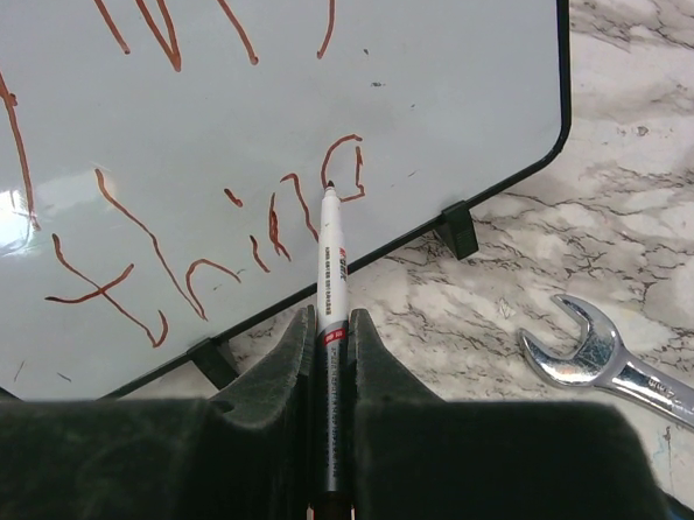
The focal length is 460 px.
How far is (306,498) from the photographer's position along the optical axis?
0.300ft

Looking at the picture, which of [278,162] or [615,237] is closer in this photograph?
[278,162]

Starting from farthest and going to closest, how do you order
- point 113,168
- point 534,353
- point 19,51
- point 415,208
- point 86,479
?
point 415,208, point 534,353, point 113,168, point 19,51, point 86,479

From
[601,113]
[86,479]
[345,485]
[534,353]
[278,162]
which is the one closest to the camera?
[86,479]

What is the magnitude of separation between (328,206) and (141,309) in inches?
4.30

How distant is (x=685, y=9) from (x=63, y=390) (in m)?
0.443

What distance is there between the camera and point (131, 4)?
0.485 feet

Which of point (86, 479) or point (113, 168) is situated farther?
point (113, 168)

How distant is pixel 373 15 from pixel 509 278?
15.3cm

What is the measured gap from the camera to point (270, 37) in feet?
0.580

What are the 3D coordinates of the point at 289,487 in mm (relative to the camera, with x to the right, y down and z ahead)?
(-9, 36, 71)

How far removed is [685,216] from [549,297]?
0.312ft

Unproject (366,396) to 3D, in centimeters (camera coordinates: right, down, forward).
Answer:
(0.3, 2.4, 7.9)

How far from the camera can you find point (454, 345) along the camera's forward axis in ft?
0.809

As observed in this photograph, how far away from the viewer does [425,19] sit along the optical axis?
0.668ft

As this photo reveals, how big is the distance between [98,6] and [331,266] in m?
0.110

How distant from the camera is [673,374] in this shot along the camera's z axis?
0.755ft

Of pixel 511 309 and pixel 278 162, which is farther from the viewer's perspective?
pixel 511 309

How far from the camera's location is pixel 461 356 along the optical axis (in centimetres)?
24.5

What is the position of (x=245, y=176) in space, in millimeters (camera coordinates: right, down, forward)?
(-45, -37, 207)

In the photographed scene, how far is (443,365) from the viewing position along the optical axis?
0.244m

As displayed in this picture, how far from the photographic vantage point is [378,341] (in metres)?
0.114

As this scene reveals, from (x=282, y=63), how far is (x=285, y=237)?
0.085m
